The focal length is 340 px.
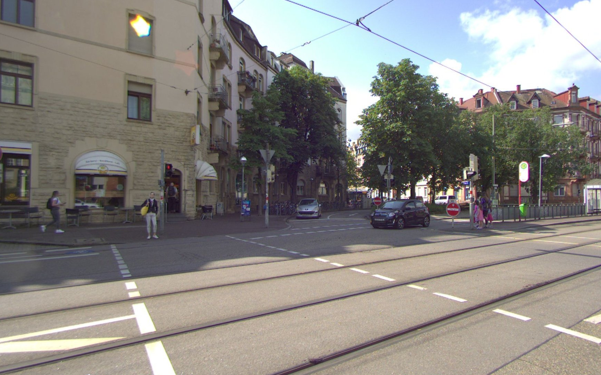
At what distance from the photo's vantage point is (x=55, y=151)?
15858 millimetres

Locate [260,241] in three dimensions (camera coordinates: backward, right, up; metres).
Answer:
(-11.29, -1.34, -1.73)

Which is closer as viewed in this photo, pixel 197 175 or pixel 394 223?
pixel 394 223

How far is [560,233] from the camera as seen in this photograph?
13.3 meters

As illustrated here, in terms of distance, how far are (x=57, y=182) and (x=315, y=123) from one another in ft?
72.9

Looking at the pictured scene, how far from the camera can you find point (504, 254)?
337 inches

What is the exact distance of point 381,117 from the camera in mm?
30947

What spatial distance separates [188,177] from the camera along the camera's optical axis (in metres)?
19.4

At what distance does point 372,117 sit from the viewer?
93.2ft

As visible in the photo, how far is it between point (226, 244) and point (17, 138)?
38.3 ft

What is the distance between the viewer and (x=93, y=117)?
16.8m

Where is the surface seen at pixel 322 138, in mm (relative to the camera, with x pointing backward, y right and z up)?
(-33072, 2194, 4586)

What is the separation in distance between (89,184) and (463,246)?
19433 mm

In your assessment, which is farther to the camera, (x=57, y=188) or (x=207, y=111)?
(x=207, y=111)

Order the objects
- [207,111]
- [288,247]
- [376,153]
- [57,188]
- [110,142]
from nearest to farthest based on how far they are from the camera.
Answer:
1. [288,247]
2. [57,188]
3. [110,142]
4. [207,111]
5. [376,153]

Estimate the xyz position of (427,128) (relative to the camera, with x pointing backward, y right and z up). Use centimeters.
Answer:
(-2981, 1119, 497)

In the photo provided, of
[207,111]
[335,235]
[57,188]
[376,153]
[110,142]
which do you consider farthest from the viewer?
[376,153]

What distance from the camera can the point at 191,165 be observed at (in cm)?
1951

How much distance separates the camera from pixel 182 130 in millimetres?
19228

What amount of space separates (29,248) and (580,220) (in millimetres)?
27366

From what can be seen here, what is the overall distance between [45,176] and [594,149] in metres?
79.9

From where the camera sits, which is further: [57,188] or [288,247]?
[57,188]

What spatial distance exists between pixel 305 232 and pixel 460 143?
993 inches
